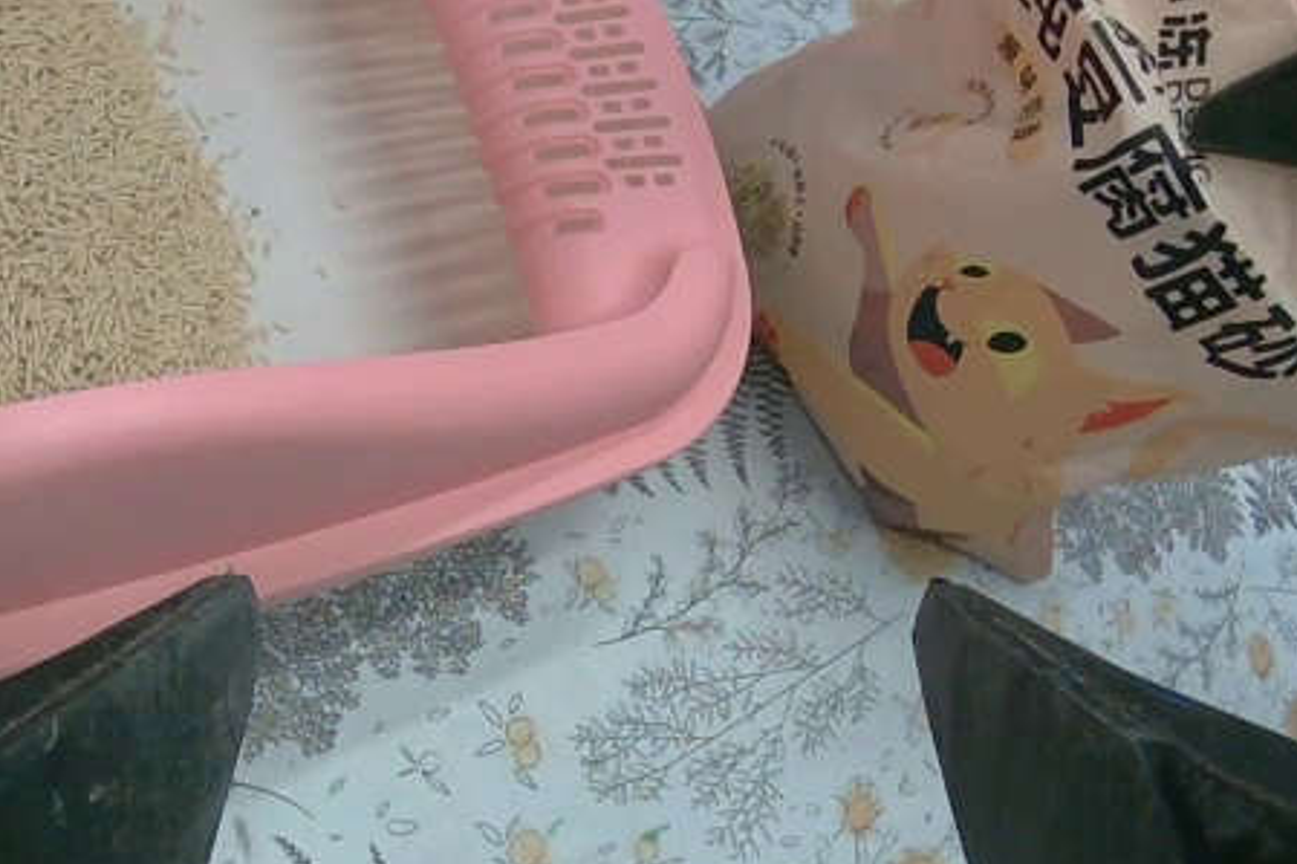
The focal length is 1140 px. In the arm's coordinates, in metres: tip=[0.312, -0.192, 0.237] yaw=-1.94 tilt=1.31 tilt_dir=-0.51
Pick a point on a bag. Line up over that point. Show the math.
Bag: at (1029, 301)
Going straight down, the gripper lands at: (254, 785)
Error right in the image: about 0.184 m
Error up in the image: about 0.138 m
Image right, in the arm's axes = (cos(yaw), sin(yaw)) = (cos(-1.94), sin(-1.94)) = (-0.361, -0.933)
Image up, in the arm's axes = (-sin(yaw), cos(yaw)) = (0.933, -0.361)
Move = error right * image right + error up * image up = 0.184 * (-0.361, -0.933) + 0.138 * (0.933, -0.361) = (0.062, -0.221) m
New position = tip + move = (0.312, -0.192) + (0.062, -0.221) = (0.374, -0.413) m
Distance to move = sqrt(0.062^2 + (-0.221)^2) = 0.230 m
Lined up to begin with (within 0.02 m)? 0.230 >= 0.02, so no
